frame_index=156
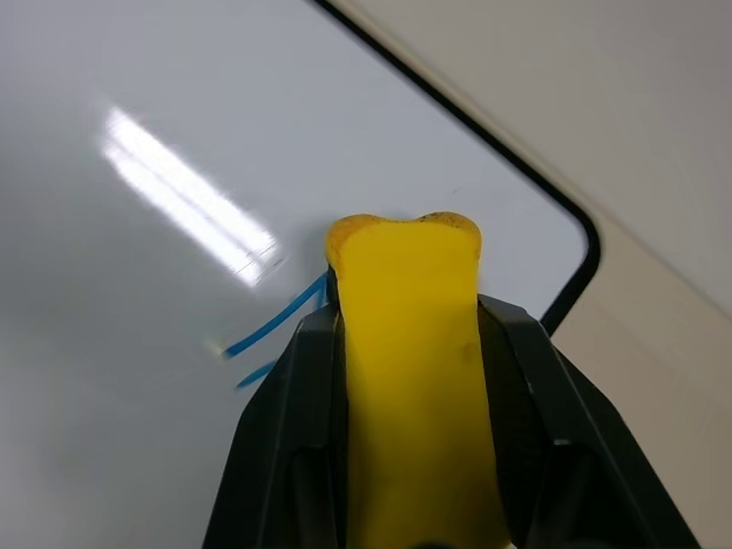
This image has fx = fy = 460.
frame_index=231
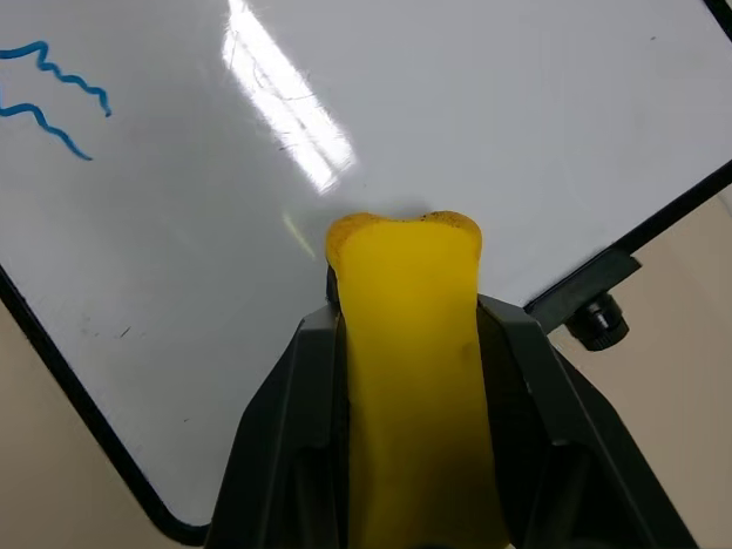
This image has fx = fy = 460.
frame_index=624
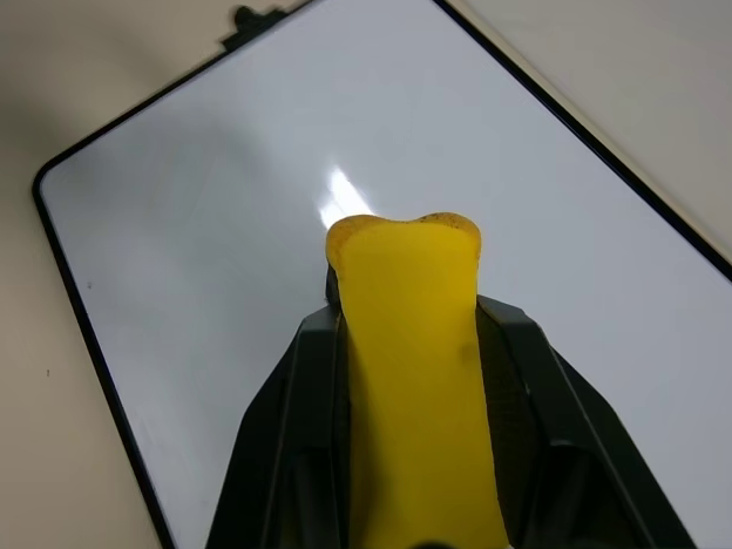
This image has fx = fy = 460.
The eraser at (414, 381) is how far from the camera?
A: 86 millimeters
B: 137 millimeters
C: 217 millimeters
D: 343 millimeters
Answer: A
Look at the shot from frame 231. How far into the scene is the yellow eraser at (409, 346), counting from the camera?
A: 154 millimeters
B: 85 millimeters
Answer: B
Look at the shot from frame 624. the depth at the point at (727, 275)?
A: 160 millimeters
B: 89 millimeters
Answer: A
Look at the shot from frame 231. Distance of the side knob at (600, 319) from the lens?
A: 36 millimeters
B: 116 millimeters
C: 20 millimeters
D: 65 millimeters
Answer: B
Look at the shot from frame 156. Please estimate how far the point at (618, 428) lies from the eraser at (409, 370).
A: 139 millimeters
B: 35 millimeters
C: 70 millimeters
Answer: B
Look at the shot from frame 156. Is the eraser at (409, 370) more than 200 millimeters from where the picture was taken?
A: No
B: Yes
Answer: A
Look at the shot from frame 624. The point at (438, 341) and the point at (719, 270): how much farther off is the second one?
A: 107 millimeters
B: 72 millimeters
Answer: B
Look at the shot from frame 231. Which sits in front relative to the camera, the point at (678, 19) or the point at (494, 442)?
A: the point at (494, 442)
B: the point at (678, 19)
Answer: A
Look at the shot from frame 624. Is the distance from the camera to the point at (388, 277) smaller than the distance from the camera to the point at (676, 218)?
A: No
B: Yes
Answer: B
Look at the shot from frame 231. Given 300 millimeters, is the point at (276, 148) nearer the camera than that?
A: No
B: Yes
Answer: B
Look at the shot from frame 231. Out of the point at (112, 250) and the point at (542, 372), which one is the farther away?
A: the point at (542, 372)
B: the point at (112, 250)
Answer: B
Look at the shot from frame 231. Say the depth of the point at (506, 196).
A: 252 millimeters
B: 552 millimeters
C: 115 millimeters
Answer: C
